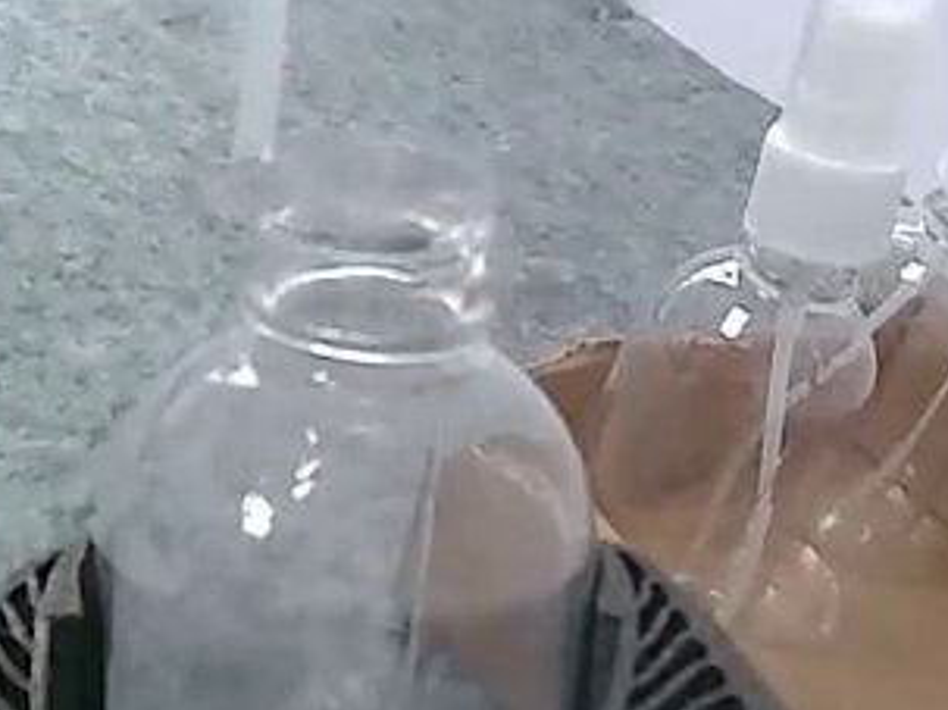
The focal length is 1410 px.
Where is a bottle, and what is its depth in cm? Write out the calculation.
Location: (348, 530)
Edges: (110, 582), (582, 613)
Size in pixels = √((582 - 110)² + (613 - 582)²) = 473 px
Physical size ≈ 4.2 cm
Distance = focal length × physical size / size in pixels = 1410 × 4.2 / 473 = 12.5 cm
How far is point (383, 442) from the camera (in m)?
0.119
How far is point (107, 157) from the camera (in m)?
0.397
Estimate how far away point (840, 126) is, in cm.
21.2
